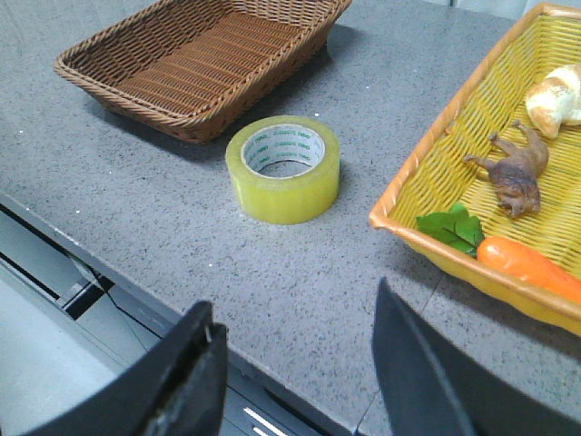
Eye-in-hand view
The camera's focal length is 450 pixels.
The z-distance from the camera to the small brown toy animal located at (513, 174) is 15.6 in.
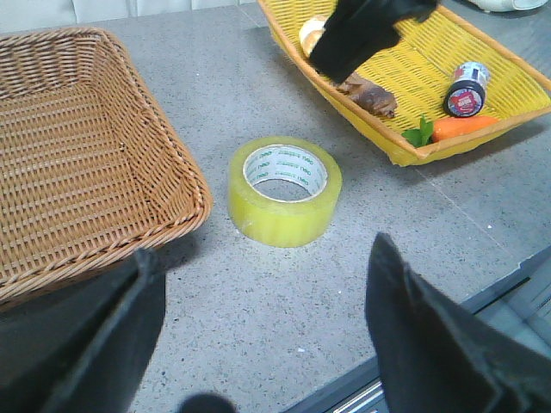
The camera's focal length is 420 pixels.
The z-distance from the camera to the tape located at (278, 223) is 14.8 in.
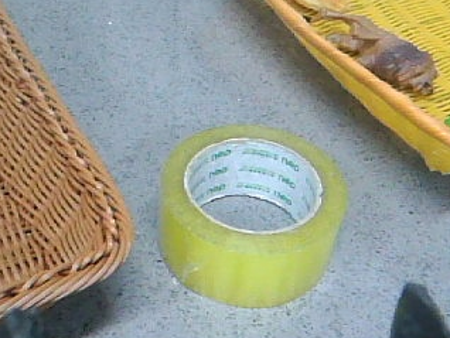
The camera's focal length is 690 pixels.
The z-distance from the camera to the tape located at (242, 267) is 14.8 in.
